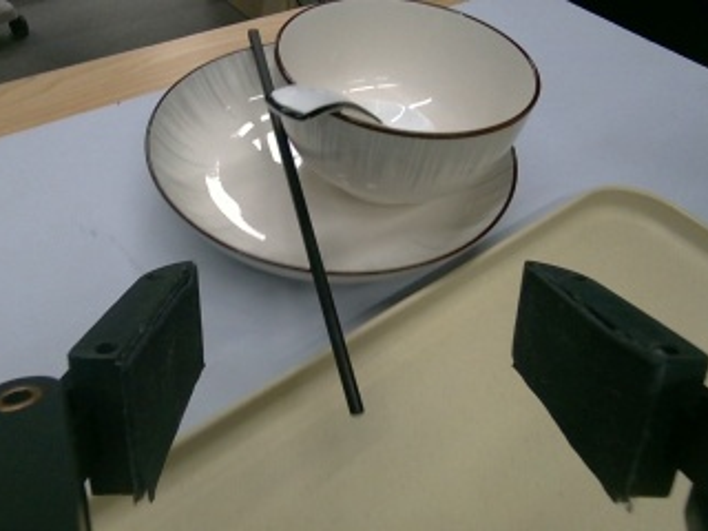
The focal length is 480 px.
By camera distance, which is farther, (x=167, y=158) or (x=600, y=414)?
(x=167, y=158)

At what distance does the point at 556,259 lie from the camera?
241 millimetres

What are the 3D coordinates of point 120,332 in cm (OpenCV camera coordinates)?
(-3.5, 1.0, 6.9)

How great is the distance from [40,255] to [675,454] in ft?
0.764

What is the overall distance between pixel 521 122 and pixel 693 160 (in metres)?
0.186

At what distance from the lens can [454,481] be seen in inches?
6.63

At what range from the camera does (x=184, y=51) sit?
0.364 m

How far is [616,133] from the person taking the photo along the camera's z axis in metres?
0.323

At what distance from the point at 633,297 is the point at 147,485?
0.749ft

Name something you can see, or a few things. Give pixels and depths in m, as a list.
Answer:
- white bowl [414,100]: 0.252 m
- white plate [217,180]: 0.240 m
- white spoon [315,105]: 0.154 m
- black chopstick [310,233]: 0.186 m

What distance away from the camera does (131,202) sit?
23.2 centimetres

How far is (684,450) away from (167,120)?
0.779ft

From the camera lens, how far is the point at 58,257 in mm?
206

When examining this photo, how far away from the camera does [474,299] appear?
0.717 feet

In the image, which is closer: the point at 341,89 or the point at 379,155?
the point at 379,155

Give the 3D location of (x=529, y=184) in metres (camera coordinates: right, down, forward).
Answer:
(0.097, -0.045, 0.279)

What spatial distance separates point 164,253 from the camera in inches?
8.49

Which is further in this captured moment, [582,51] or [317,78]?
[582,51]
